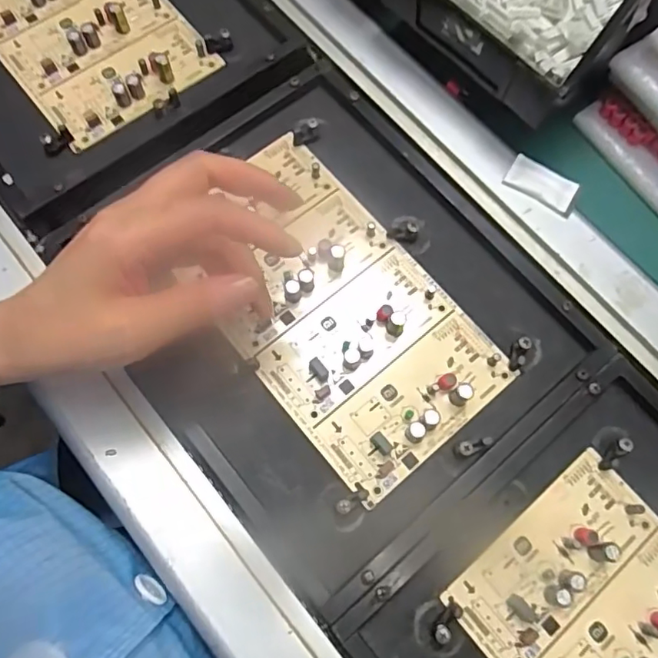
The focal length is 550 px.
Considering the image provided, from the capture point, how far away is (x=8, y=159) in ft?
1.175

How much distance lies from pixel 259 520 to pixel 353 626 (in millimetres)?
73

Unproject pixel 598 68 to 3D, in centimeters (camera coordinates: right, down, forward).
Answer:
(18.2, -17.7, 37.0)

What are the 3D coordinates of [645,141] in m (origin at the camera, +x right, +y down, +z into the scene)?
(0.213, -0.126, 0.369)

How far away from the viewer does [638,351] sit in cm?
33.6

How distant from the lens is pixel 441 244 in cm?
36.2

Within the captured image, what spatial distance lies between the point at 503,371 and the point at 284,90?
0.240 m

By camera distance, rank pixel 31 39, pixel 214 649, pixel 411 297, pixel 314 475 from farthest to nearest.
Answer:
pixel 31 39 > pixel 411 297 > pixel 314 475 > pixel 214 649

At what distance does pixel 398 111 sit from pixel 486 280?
135 mm

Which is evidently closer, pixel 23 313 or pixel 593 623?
pixel 23 313

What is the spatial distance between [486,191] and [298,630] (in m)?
0.288

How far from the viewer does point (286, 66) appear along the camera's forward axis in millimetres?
384

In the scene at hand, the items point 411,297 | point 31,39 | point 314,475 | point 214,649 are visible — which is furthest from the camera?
point 31,39

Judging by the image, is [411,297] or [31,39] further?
[31,39]

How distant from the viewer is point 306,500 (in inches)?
12.21

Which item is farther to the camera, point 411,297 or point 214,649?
point 411,297

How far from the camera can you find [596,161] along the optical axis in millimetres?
383

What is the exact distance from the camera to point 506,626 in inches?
11.55

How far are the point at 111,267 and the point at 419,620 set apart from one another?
0.238m

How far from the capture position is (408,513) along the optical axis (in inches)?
12.12

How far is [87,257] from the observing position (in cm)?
22.3

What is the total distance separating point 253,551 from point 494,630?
0.136 metres

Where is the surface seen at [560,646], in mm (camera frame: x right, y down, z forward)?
(124, 170, 292)
